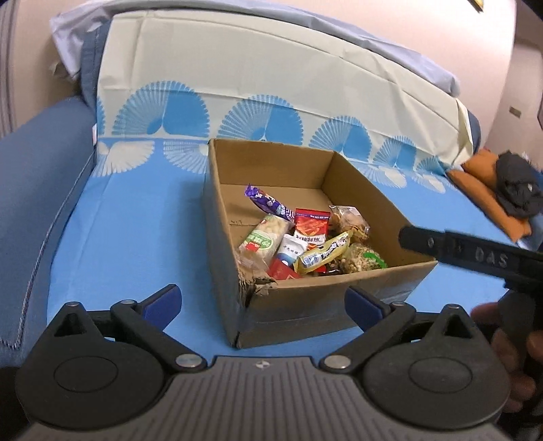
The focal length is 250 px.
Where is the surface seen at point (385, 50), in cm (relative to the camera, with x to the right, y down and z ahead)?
(46.8, -68.3, 71.6)

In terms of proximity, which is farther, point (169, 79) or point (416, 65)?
point (416, 65)

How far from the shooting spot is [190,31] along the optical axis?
51.7 cm

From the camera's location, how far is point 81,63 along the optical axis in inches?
17.13

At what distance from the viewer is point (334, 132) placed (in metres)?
0.81

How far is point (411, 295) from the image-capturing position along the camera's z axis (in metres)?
0.41

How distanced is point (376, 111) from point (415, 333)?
0.94 meters

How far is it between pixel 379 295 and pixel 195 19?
0.78m

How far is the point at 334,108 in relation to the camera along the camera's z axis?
0.76m

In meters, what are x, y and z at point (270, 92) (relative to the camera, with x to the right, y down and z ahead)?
(0.018, -0.401, 0.677)

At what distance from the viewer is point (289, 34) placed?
1.977ft

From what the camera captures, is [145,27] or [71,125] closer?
[71,125]

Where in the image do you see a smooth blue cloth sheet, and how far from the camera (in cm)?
[135, 237], 39.3 cm

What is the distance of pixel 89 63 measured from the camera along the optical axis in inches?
17.48

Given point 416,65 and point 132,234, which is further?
point 416,65

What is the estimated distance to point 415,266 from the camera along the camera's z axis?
0.28 metres

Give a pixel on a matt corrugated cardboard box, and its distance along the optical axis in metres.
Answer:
[373,210], 0.433 metres

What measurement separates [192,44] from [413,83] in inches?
34.26

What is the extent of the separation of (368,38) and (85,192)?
1037 millimetres
